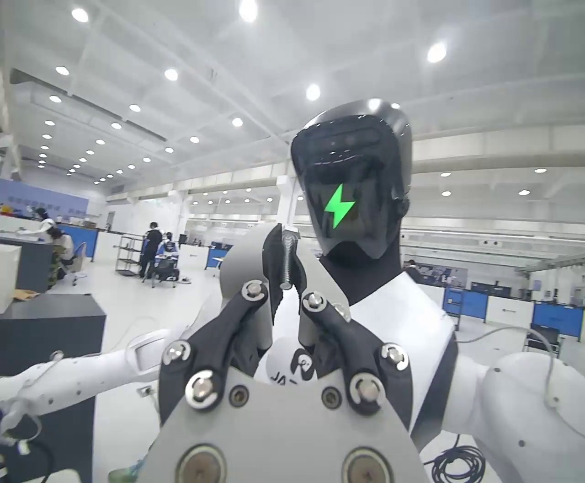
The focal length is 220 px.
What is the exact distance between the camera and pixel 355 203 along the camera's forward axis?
293 millimetres

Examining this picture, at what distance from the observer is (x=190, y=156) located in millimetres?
7342

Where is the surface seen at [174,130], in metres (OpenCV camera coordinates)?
(-3.164, -3.251, 6.108)

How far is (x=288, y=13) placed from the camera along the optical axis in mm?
3195

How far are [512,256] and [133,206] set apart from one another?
11.874 m

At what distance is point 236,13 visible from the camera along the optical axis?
326.1cm

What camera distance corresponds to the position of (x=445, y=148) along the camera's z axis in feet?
16.088

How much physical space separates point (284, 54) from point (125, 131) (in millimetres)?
5232

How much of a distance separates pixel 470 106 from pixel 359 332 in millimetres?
6130

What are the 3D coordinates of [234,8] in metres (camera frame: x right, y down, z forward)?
(-0.811, -3.724, 3.206)

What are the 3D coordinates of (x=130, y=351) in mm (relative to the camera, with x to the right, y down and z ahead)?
(-374, 262, 508)

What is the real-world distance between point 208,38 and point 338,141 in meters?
5.149

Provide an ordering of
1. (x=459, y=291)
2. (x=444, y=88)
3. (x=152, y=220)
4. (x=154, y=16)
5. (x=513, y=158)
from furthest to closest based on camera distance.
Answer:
1. (x=152, y=220)
2. (x=459, y=291)
3. (x=513, y=158)
4. (x=444, y=88)
5. (x=154, y=16)

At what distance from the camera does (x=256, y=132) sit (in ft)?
19.439

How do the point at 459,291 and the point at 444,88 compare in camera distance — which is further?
the point at 459,291

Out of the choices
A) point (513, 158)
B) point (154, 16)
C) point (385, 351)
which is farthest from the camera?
point (513, 158)

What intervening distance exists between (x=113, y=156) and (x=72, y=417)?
8.669m

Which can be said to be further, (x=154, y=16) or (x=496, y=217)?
(x=496, y=217)

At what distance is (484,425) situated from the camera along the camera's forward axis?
0.711 ft

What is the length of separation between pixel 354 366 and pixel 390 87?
552.4cm

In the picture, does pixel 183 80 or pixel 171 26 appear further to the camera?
pixel 183 80

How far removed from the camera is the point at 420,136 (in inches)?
202.90

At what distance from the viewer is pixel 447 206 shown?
6.598 metres
